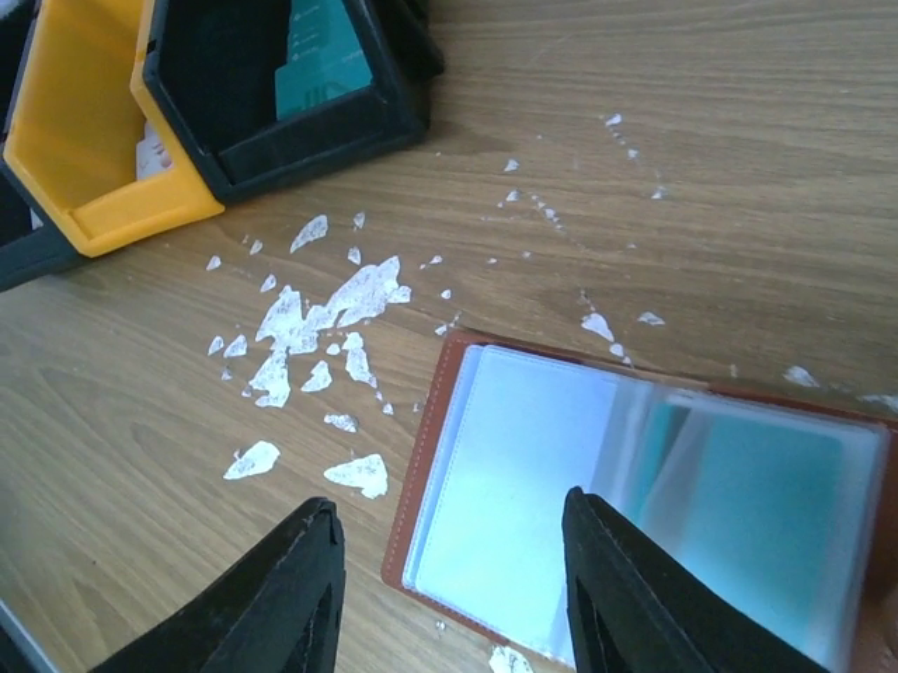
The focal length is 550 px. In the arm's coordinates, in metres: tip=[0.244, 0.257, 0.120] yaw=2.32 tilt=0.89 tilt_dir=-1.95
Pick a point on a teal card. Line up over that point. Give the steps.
Teal card: pixel (765, 505)
Going straight down, the gripper lands at: (603, 521)
Error right in the picture ~ 0.050 m
Error up in the picture ~ 0.004 m
Picture right, in the arm's axes = (cos(yaw), sin(yaw)) = (cos(2.32), sin(2.32)) = (-0.681, 0.732)
Picture up, in the arm's axes = (-sin(yaw), cos(yaw)) = (-0.732, -0.681)
Move = error right * picture right + error up * picture up = 0.050 * (-0.681, 0.732) + 0.004 * (-0.732, -0.681) = (-0.037, 0.034) m
Target = tip + move = (0.244, 0.257) + (-0.037, 0.034) = (0.207, 0.291) m
Length of the move = sqrt((-0.037)**2 + 0.034**2) = 0.050 m
Lined up to begin with (within 0.02 m)? 0.050 >= 0.02, so no
